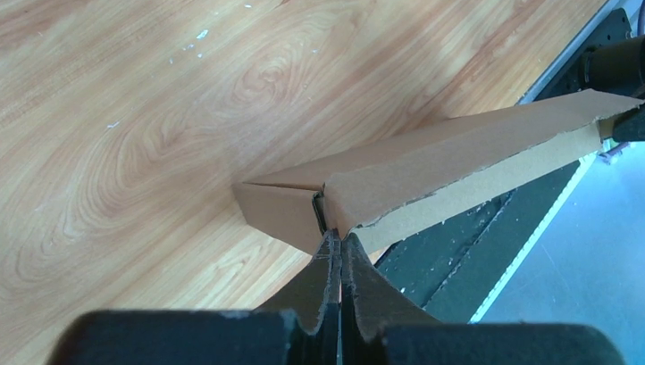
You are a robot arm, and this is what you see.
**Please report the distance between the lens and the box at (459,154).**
Looks like 16.4 cm.

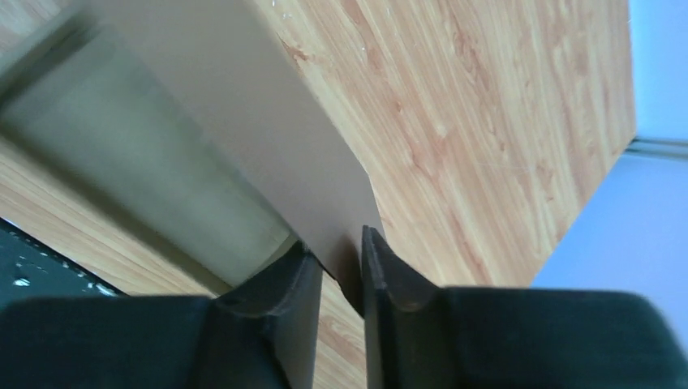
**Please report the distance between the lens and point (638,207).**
Looks like 60.4 cm.

